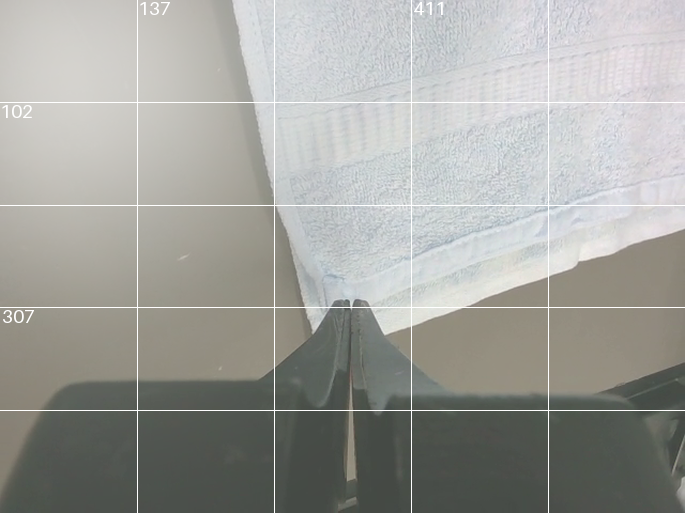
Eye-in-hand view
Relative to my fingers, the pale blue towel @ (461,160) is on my right.
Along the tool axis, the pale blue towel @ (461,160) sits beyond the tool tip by 0.063 metres.
